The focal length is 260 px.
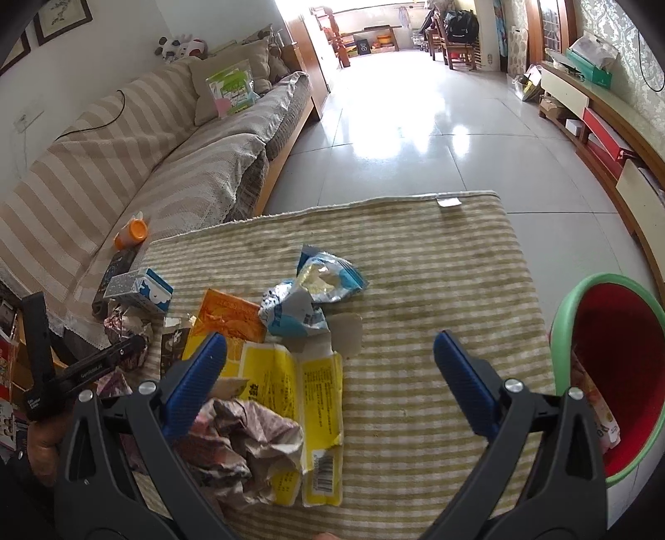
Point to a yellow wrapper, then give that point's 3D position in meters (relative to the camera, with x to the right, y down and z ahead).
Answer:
(299, 398), at (-0.021, 0.094, 0.154)

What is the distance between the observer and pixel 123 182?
0.76 metres

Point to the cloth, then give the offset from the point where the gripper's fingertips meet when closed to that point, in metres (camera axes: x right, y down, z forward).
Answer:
(415, 266), offset (0.073, -0.032, 0.088)

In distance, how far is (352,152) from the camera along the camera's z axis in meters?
1.20

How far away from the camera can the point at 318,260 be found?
225mm

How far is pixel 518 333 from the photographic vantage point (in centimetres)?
15.2

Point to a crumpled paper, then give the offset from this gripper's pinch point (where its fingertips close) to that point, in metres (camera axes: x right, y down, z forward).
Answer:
(245,445), offset (-0.047, 0.062, -0.024)

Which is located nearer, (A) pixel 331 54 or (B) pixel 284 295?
(B) pixel 284 295

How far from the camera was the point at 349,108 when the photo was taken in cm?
159.5

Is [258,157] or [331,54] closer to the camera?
[258,157]

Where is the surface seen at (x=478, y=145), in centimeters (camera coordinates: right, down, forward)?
(71.5, -55.8, 100.0)

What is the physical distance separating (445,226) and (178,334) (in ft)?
0.94

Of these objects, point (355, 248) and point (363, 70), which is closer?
point (355, 248)

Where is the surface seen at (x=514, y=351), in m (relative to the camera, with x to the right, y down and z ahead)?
(0.137, 0.068, 0.147)

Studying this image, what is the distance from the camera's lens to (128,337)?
0.21m

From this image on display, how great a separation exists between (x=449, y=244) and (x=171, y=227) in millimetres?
568

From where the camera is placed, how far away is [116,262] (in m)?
0.47

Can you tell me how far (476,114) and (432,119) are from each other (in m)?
0.31

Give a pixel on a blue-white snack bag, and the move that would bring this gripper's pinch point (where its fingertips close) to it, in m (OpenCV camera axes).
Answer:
(316, 294), offset (-0.012, -0.011, 0.063)

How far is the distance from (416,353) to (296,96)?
4.375 feet

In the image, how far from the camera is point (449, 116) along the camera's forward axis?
122.0 centimetres

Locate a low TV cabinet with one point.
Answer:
[602, 124]
